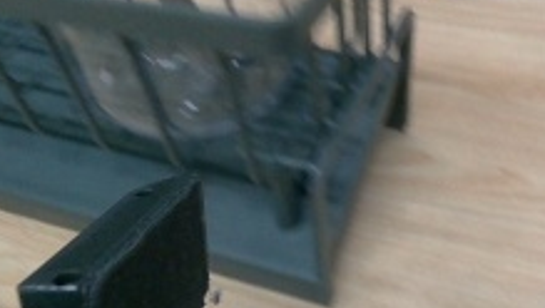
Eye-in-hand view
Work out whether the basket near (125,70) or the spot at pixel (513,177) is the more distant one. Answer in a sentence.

Between the basket near (125,70) and the spot at pixel (513,177), the more distant from the lens is the spot at pixel (513,177).

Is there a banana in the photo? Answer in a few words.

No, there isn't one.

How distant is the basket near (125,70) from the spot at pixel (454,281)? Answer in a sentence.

The basket near (125,70) lies at a distance from the spot at pixel (454,281) of about 12.0 cm.

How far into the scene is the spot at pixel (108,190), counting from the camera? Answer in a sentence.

The depth of the spot at pixel (108,190) is 21.0 cm.

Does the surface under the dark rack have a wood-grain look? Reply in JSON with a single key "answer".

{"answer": "yes"}

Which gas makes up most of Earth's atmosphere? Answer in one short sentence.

Nitrogen makes up most of Earth's atmosphere.

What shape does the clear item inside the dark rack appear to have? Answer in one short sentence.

It looks rounded.

